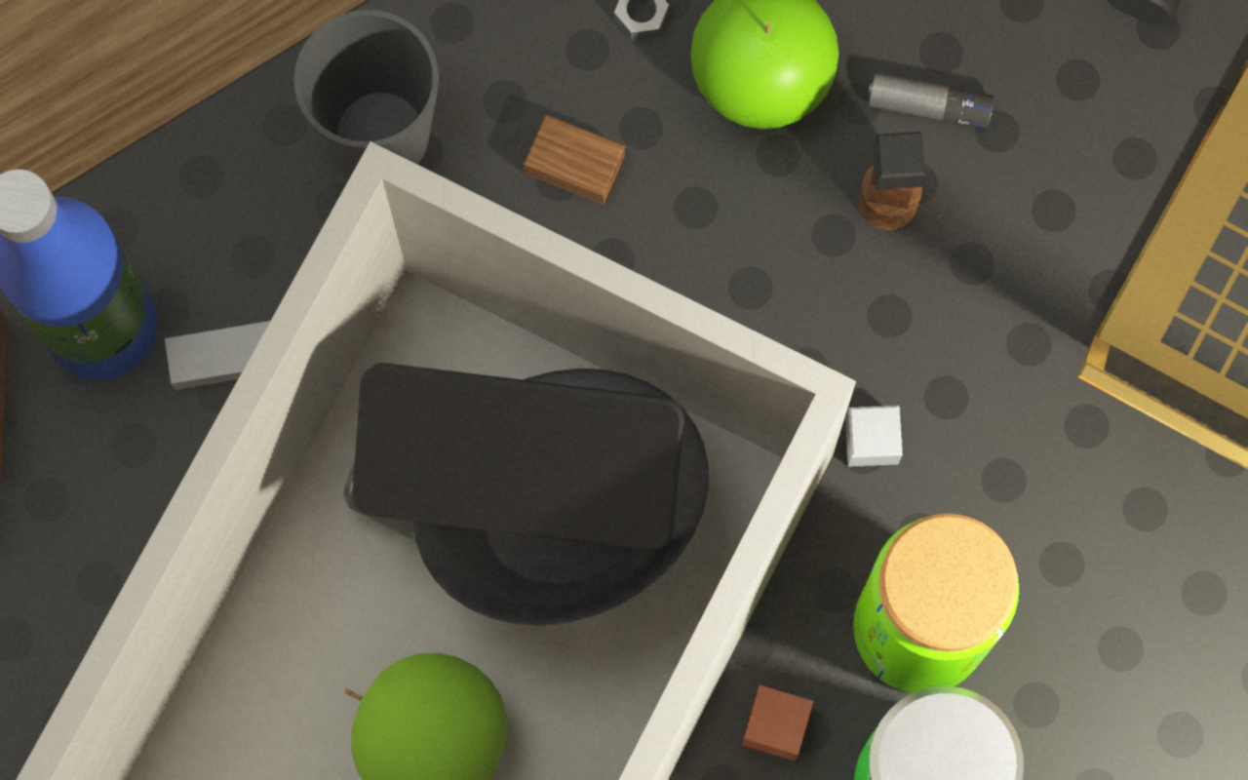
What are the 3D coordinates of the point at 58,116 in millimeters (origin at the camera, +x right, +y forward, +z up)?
(-433, 2364, 209)

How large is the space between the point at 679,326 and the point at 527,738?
0.833ft

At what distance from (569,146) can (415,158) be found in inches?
3.23

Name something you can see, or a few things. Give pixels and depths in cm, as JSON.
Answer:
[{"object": "phone", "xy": [518, 456], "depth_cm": 150.0}, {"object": "jar", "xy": [935, 603], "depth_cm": 145.7}]

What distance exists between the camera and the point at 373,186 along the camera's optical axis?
1483 millimetres

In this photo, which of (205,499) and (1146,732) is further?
(1146,732)

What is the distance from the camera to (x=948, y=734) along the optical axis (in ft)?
4.865

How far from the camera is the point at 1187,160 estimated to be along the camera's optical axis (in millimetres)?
1663

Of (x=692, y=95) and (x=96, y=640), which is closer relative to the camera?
(x=96, y=640)

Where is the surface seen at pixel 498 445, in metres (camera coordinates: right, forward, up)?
(-0.061, 1.500, -0.027)

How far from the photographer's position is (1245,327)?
5.346 ft

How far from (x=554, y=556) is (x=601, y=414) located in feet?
0.279

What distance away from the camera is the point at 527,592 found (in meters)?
1.516

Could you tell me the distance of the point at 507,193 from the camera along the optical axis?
1659mm

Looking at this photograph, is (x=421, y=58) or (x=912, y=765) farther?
(x=421, y=58)

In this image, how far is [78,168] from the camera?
92.72 inches

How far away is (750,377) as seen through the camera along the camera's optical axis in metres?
1.494

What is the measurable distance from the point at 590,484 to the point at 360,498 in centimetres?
11.5
